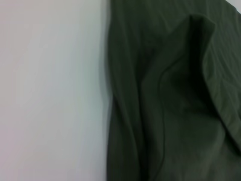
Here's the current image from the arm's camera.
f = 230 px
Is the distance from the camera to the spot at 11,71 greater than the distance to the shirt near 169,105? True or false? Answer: False.
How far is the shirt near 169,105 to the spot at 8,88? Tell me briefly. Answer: Looks like 16.1 cm.
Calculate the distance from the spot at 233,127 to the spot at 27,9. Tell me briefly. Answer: roughly 28.2 cm
